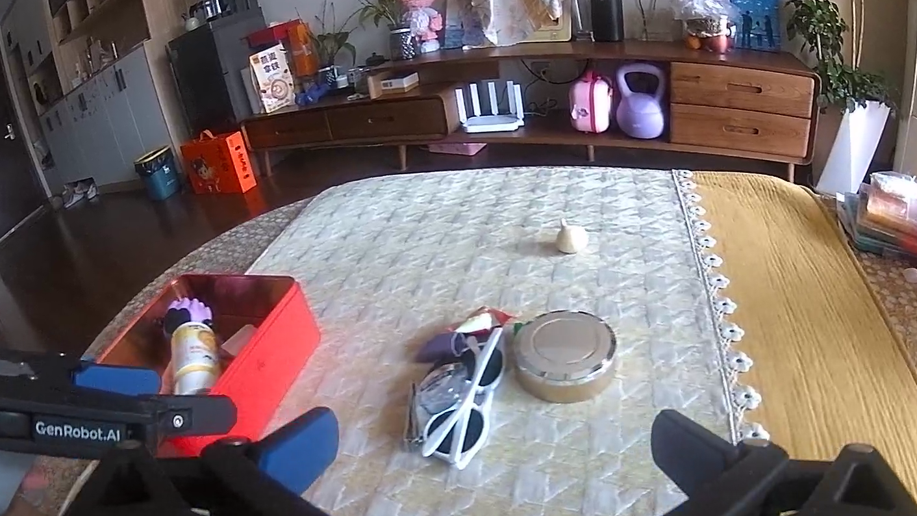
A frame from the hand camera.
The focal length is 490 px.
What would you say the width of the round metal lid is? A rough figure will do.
7 cm

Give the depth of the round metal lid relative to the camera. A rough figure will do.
34 cm

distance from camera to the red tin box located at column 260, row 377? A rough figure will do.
34 cm

